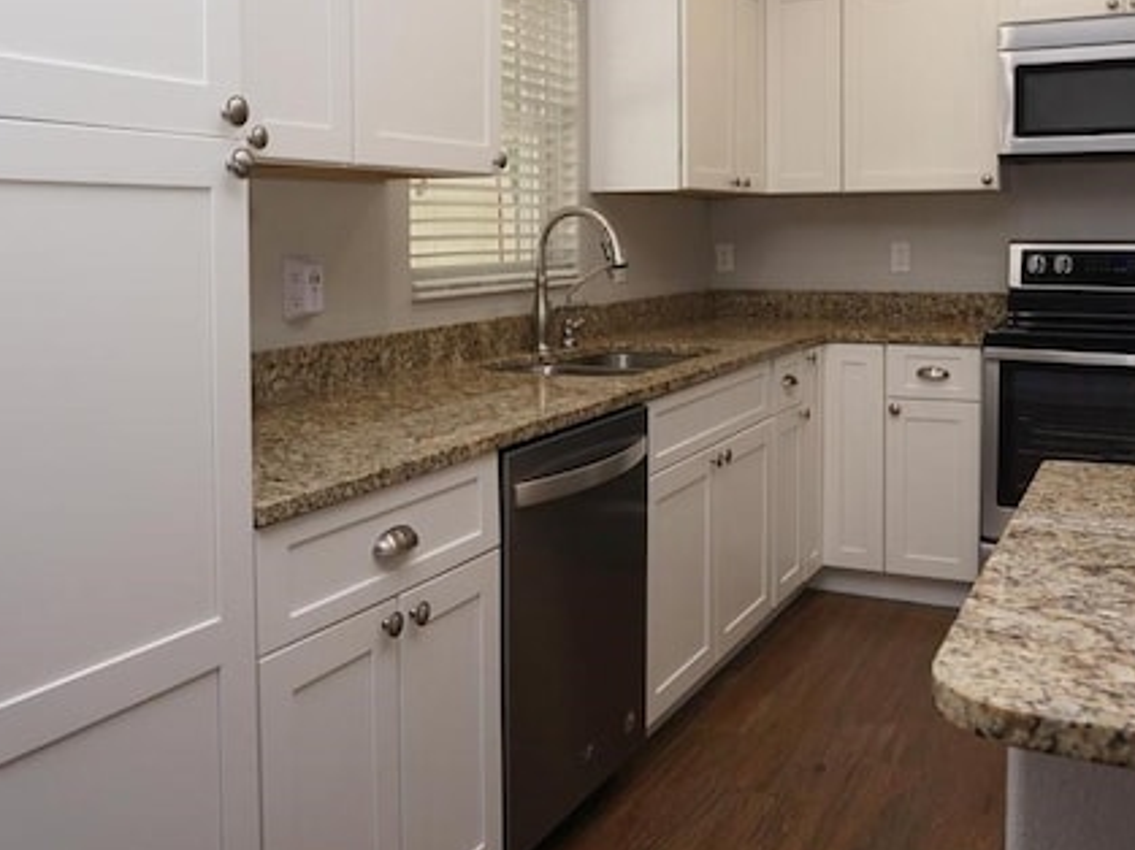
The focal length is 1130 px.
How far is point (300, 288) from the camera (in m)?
2.391
